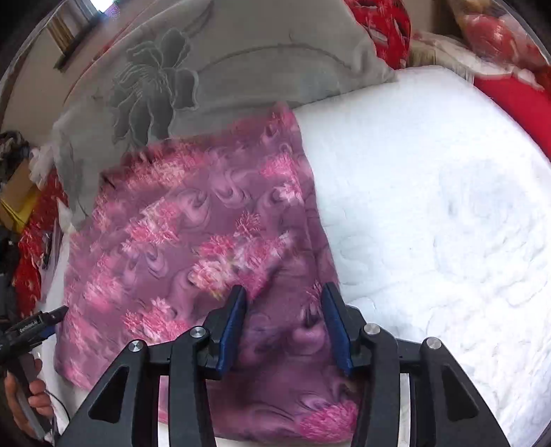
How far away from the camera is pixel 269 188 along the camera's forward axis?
142 millimetres

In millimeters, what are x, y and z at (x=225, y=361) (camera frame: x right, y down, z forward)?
(-19, 51, 68)

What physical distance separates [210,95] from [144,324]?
22.3 centimetres

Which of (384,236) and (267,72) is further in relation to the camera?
(267,72)

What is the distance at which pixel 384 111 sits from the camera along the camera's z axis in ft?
0.54

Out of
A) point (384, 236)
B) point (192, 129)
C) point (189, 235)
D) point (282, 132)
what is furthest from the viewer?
point (192, 129)

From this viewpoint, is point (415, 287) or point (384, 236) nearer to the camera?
point (415, 287)

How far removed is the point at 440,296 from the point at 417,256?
25 mm

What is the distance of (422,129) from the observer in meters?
0.14

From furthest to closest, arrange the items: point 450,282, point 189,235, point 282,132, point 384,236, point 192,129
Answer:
point 192,129, point 282,132, point 189,235, point 384,236, point 450,282

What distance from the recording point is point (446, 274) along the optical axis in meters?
0.08

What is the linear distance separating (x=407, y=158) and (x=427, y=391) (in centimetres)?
13.9

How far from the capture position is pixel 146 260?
0.14m

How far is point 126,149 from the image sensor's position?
0.23 m

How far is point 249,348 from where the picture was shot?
9.1 centimetres

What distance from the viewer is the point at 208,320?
84 millimetres

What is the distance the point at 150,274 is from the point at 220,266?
0.186 ft

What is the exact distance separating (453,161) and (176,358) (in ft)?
0.63

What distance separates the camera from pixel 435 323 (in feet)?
0.23

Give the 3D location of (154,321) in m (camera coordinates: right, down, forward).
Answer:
(-0.080, 0.062, 0.114)

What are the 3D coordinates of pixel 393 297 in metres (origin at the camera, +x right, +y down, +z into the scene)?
(0.057, 0.035, 0.088)

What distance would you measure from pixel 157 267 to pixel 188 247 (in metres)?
0.03

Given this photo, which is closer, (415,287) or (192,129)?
(415,287)
